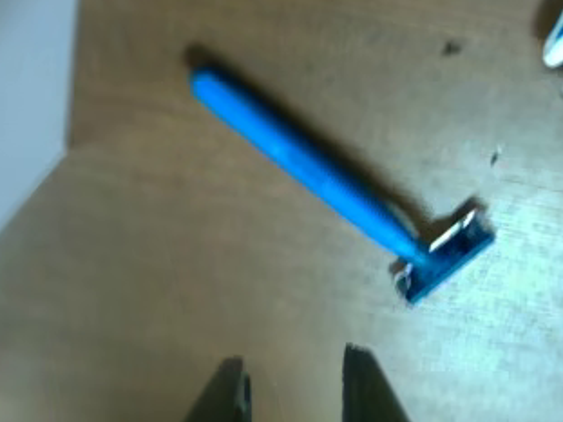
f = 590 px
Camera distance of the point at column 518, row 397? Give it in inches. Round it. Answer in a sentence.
The estimated depth of the point at column 518, row 397 from the camera is 10 in.
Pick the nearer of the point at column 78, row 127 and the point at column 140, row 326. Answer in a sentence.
From the camera's viewpoint, the closer of the point at column 78, row 127 and the point at column 140, row 326 is the point at column 78, row 127.
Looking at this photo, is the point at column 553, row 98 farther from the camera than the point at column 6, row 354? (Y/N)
N
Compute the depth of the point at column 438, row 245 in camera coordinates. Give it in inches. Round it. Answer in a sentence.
From where the picture was taken, the point at column 438, row 245 is about 8 in away.
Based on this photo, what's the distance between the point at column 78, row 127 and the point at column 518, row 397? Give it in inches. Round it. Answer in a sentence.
As the crow flies, the point at column 78, row 127 to the point at column 518, row 397 is 8 in.
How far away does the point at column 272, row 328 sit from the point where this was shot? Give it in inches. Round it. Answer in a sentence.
The scene depth at the point at column 272, row 328 is 10 in.
